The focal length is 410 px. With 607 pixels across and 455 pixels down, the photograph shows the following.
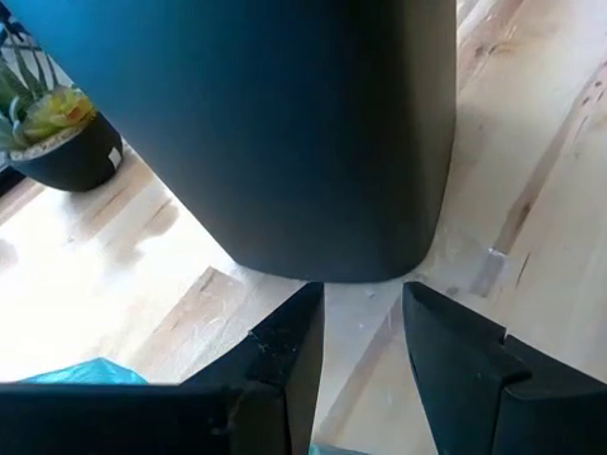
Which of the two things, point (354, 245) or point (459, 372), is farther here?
point (354, 245)

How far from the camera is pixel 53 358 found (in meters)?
0.284

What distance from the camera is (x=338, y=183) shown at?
170mm

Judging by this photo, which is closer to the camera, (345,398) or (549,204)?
(345,398)

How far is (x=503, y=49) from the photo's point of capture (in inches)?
13.59

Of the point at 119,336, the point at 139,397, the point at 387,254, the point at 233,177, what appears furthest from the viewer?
the point at 119,336

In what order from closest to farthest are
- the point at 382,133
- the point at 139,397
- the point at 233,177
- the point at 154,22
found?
the point at 139,397 < the point at 154,22 < the point at 382,133 < the point at 233,177

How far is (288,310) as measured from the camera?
86 mm

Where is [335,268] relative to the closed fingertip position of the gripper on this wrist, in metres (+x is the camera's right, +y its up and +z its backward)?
(0.003, -0.003, -0.123)

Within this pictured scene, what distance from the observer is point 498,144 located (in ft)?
0.908

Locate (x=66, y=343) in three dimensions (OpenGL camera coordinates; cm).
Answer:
(-16.4, -8.0, -28.8)

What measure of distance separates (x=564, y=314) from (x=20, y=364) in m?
0.342

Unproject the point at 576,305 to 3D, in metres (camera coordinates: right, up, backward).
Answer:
(0.134, -0.038, -0.193)

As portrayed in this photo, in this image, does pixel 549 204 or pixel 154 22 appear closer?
pixel 154 22

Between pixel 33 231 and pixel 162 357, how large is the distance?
232 millimetres

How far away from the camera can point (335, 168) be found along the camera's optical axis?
0.162 meters

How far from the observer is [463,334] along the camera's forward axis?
0.237 ft

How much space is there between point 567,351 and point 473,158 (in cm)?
14.2

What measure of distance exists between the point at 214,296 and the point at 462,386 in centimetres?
22.3

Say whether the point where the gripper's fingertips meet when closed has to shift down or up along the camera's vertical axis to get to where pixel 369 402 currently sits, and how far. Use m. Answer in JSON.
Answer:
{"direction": "down", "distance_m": 0.066}

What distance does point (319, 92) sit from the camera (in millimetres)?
134

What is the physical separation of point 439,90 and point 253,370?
185 millimetres

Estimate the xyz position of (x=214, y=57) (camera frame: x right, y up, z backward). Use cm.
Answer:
(-2.8, 5.4, -13.2)

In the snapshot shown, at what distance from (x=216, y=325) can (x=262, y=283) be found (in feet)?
0.125

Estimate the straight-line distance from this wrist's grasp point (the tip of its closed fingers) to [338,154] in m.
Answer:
0.067

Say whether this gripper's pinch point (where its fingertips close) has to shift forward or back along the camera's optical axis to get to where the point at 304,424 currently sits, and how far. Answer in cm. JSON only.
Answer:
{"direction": "back", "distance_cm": 3.2}

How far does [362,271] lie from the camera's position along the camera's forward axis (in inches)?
9.00
